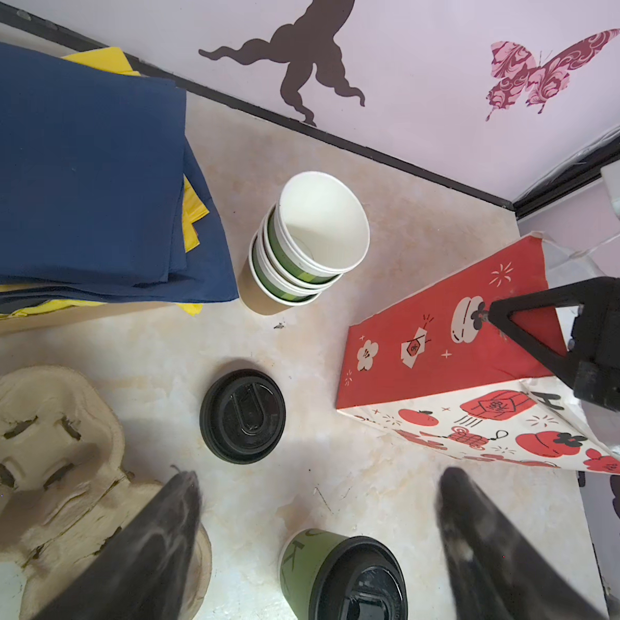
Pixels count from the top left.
### A lid slides in horizontally and hides the black lid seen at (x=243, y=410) only after hiding the green cup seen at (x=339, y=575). From which side of the image does it enter: right or left?
right

### Would pushing the green cup away from the black lid send it rightward in this image?
yes

### With y measured downward from the top of the image, whose center has the higher y number, the black lid or the green cup?
the green cup

